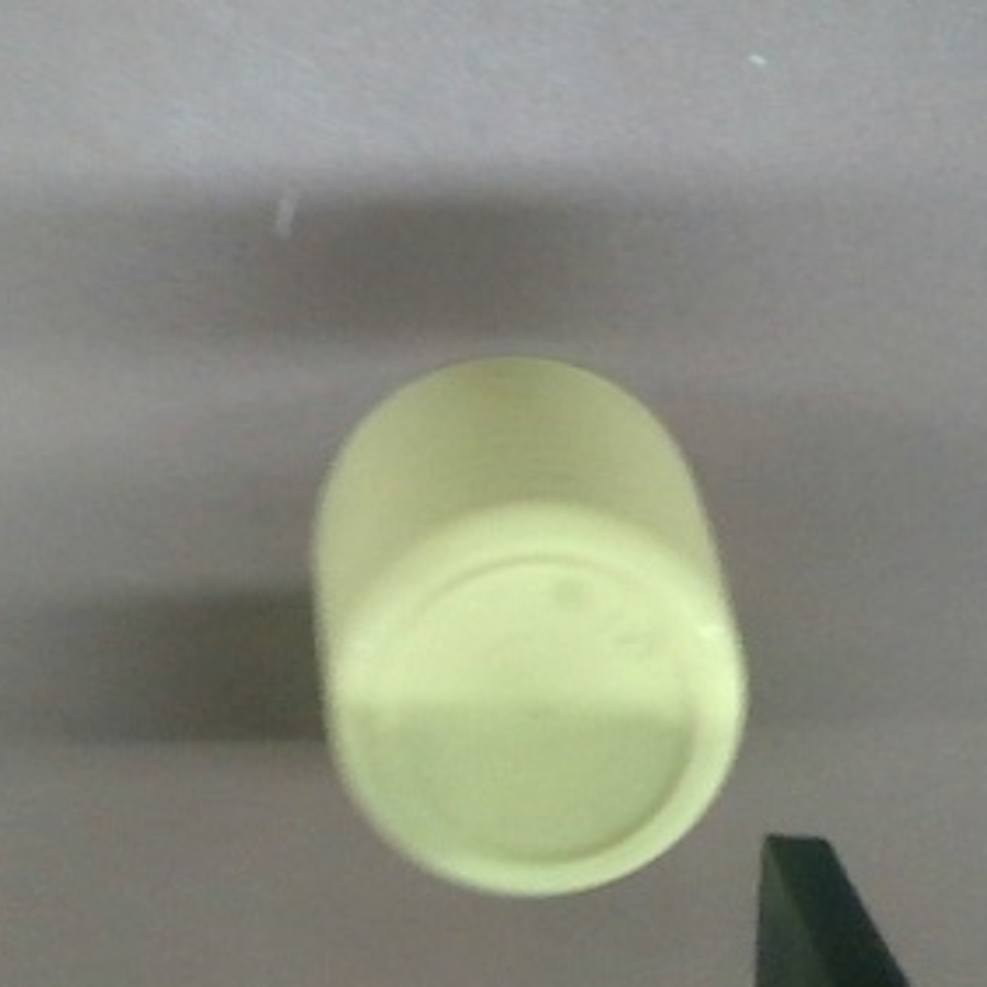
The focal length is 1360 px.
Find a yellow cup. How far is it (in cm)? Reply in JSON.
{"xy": [526, 663], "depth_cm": 18.2}
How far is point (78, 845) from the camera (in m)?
0.28
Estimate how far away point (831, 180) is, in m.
0.26
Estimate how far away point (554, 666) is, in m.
0.18
